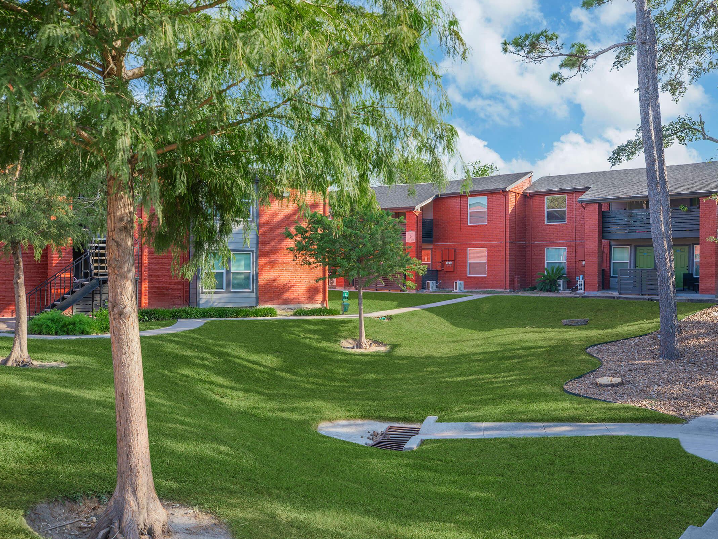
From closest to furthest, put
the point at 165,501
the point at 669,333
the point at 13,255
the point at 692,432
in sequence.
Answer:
the point at 165,501 < the point at 692,432 < the point at 13,255 < the point at 669,333

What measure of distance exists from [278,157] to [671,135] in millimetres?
15165

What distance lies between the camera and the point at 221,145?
213 inches

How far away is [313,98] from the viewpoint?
15.4 feet

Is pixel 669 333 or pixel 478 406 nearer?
pixel 478 406

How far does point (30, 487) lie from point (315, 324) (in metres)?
14.3

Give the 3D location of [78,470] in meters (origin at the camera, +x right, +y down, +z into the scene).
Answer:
(-3.00, 2.15, 5.73)

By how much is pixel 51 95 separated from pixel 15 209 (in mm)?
6456

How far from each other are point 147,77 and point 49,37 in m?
0.73

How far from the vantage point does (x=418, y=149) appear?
203 inches

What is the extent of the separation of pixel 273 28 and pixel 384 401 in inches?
369

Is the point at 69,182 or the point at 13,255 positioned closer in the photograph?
the point at 69,182

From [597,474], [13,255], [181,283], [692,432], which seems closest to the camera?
[597,474]

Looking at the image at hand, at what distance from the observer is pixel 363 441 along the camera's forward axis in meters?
9.67

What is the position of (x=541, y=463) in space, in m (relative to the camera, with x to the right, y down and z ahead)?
(2.48, 2.63, 7.19)

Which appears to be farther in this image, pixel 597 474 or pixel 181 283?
pixel 181 283

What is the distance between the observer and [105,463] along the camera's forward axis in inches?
238

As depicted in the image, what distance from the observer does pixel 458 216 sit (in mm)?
32830

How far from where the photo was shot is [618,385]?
11617 millimetres

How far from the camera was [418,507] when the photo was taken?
5.75m

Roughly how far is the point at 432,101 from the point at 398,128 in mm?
421

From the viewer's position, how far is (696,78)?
55.6 ft

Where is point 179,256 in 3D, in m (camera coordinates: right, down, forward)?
(-2.03, -0.14, 6.05)
